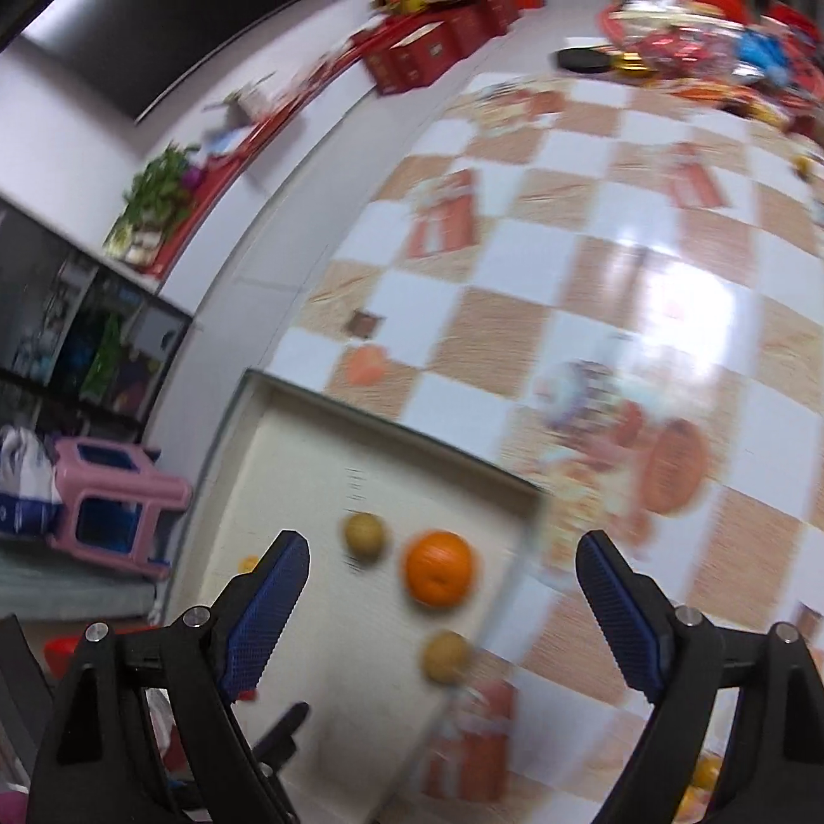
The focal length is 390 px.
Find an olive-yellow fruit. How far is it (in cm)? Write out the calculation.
Position in the image: (364, 530)
Endpoints: (344, 540), (386, 533)
Apparent span = sqrt((386 - 344)^2 + (540 - 533)^2) = 43 px
True span: about 2.3 cm
Distance = focal length * true span / apparent span = 390 * 2.3 / 43 = 20.9 cm
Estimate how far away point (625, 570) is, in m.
0.09
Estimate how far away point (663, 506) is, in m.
0.18
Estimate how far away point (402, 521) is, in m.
0.22
